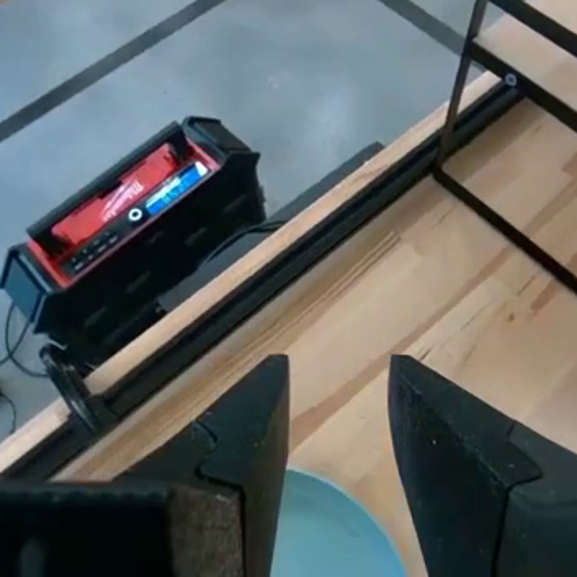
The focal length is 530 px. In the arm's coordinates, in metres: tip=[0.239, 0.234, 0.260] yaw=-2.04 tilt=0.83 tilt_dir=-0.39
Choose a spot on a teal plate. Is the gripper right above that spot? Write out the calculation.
Teal plate: pixel (332, 541)
Spot straight below the gripper: (348, 499)
Error right in the image ≈ -0.011 m
Error up in the image ≈ -0.024 m
Image right, in the arm's axes = (cos(yaw), sin(yaw)) = (cos(-2.04), sin(-2.04)) = (-0.452, -0.892)
Image up, in the arm's axes = (-sin(yaw), cos(yaw)) = (0.892, -0.452)
Move = error right × image right + error up × image up = -0.011 × (-0.452, -0.892) + (-0.024) × (0.892, -0.452) = (-0.016, 0.021) m
New position = tip + move = (0.239, 0.234) + (-0.016, 0.021) = (0.223, 0.255) m
Length of the move = √((-0.016)² + 0.021²) = 0.026 m
Lined up (within 0.02 m)? 0.026 ≥ 0.02, so no
